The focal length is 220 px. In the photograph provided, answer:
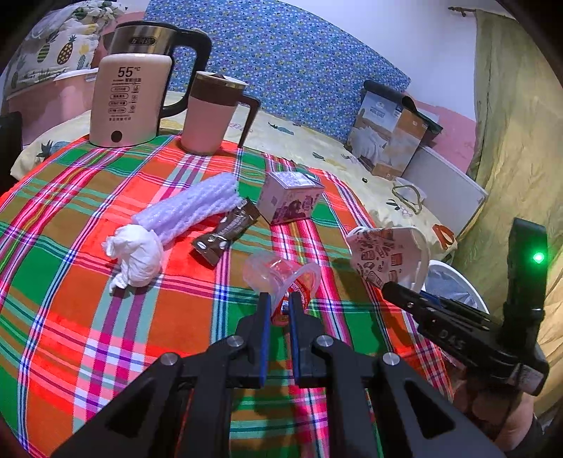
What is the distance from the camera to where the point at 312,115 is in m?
1.299

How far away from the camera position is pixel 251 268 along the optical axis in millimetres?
155

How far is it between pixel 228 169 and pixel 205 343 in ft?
0.849

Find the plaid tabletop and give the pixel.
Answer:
(70, 282)

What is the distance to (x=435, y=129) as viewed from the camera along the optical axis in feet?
3.416

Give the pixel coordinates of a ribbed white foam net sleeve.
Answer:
(191, 206)

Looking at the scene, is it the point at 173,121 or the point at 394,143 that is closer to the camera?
the point at 173,121

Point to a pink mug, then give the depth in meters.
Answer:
(211, 112), 0.277 meters

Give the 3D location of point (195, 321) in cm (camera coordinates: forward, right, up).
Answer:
(13.2, -5.6, -5.3)

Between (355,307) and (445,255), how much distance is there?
3.329 feet

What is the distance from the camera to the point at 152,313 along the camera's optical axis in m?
0.122

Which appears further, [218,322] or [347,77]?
[347,77]

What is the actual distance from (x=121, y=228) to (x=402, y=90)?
1928 millimetres

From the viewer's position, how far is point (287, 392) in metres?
0.118

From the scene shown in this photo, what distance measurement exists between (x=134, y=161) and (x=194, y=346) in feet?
0.848

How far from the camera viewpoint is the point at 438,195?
1.059m

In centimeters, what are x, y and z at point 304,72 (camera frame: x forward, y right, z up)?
(107.1, 16.7, 109.8)

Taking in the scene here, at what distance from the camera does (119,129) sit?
236 mm

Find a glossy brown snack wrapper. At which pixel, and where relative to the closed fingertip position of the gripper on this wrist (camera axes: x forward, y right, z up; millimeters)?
(225,234), offset (59, -47, 42)

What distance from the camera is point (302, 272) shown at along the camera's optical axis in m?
0.137

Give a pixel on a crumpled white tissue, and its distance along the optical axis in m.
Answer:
(135, 255), 0.114 m

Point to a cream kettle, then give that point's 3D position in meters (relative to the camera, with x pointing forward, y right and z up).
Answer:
(128, 102), at (0.215, -0.226, 0.212)

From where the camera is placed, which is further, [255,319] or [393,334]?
[393,334]
